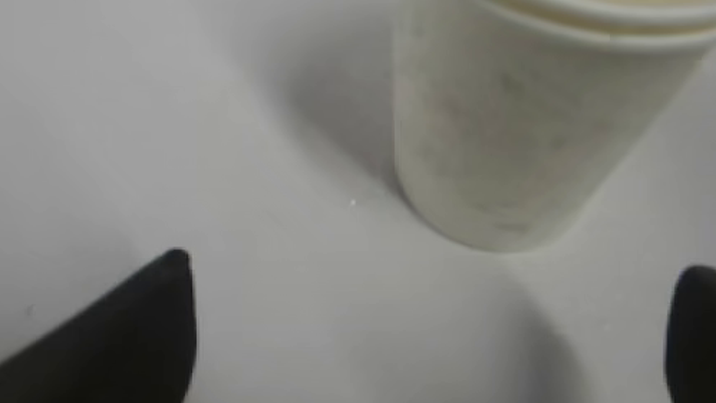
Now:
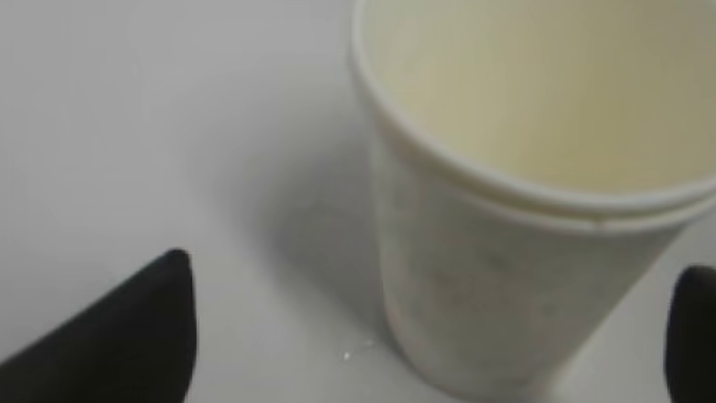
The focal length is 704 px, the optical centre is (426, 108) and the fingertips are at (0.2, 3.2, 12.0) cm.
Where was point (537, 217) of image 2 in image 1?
[559, 28]
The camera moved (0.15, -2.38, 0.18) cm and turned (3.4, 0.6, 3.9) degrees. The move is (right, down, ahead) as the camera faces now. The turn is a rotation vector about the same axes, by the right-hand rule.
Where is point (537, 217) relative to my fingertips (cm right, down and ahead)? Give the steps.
In image 1: (559, 28)
Lens distortion: small
With the camera's turn undone = (559, 28) rotated by (-3.4, -0.6, -3.9) degrees = (546, 62)
Parallax in y = 62 − 217 = -155 px
Pixels from centre = 62 − 108 = -46 px
Depth = (focal length × move down − pixels from centre × move ahead) ÷ parallax = (704 × (-2.38) − (-46) × 0.18) ÷ (-155) = (-1675.52 − (-8.28)) ÷ (-155) = -1667.24 ÷ (-155) = 10.8 cm
Right of the camera = (x − centre x) × depth ÷ focal length = (537 − 426) × 10.8 ÷ 704 = 1.7 cm
Down from the camera = (y − centre y) × depth ÷ focal length = (217 − 108) × 10.8 ÷ 704 = 1.7 cm
From the fingertips = (right, down, depth) − fingertips = (1.7, 1.7, 10.8) − (0.2, 3.2, 12.0) = (1.5, -1.5, -1.2) cm
Between the fingers? no
